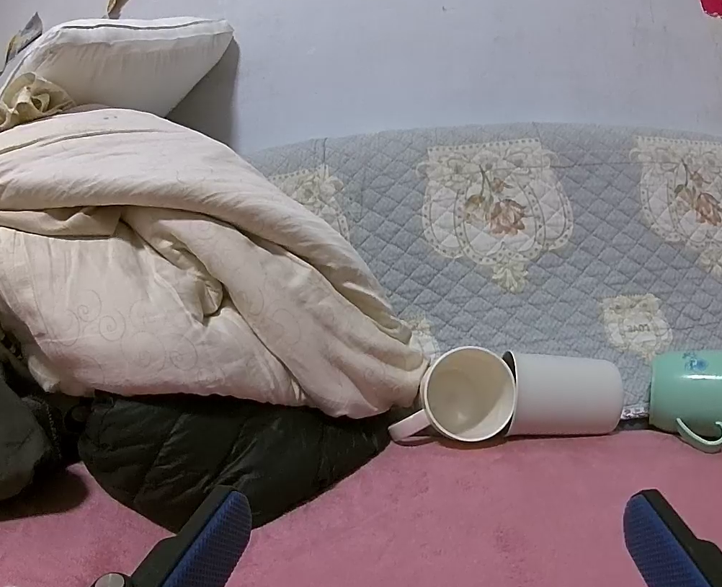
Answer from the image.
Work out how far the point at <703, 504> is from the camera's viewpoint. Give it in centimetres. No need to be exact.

That's 22 cm.

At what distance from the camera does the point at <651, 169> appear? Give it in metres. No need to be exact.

0.49 m or so.

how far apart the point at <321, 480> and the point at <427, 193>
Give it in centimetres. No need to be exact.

Roughly 38 cm.

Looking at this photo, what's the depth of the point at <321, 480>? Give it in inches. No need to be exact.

Approximately 12 in.

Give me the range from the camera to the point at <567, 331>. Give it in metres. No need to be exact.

Roughly 0.48 m from the viewpoint.

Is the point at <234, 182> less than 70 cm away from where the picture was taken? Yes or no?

yes

